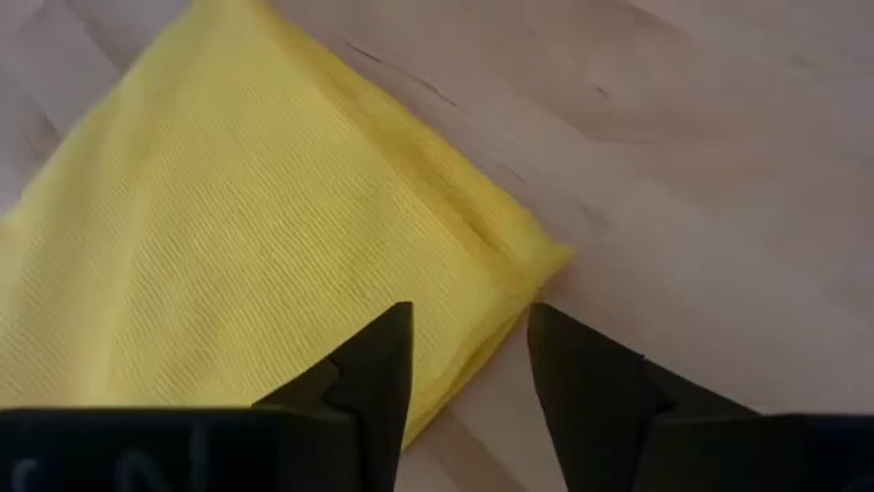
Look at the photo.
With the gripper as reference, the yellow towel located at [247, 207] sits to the left.
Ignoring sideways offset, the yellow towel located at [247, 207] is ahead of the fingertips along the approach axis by 69 millimeters.
